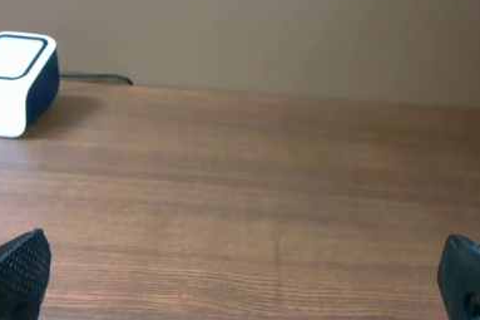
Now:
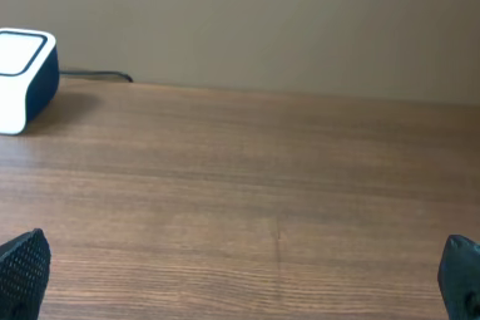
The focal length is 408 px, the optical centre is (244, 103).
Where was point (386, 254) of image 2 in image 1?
[385, 256]
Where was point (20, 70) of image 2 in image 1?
[21, 74]
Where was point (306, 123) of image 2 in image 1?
[305, 126]
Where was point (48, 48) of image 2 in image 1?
[48, 51]
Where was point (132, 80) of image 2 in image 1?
[132, 83]
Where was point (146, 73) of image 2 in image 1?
[145, 76]
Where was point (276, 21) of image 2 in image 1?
[275, 25]
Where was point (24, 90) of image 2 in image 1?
[24, 94]
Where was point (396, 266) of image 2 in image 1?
[395, 269]
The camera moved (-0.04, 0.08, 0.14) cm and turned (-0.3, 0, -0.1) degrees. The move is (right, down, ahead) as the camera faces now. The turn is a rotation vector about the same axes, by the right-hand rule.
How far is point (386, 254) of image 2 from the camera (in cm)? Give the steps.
Match in image 1: (385, 256)
Lens distortion: small
Without the rotation = (385, 256) rotated by (0.3, 0, 0.1) degrees = (384, 254)
Shift in x = 384 - 386 = -2 px, too small to triangulate
Estimated depth ~ 35.5 cm
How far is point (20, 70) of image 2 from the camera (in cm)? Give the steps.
Match in image 1: (21, 74)
Lens distortion: small
Without the rotation = (21, 74) rotated by (0.3, 0, 0.1) degrees = (21, 71)
Shift in x = 21 - 20 = 1 px, too small to triangulate
Estimated depth ~ 46.1 cm
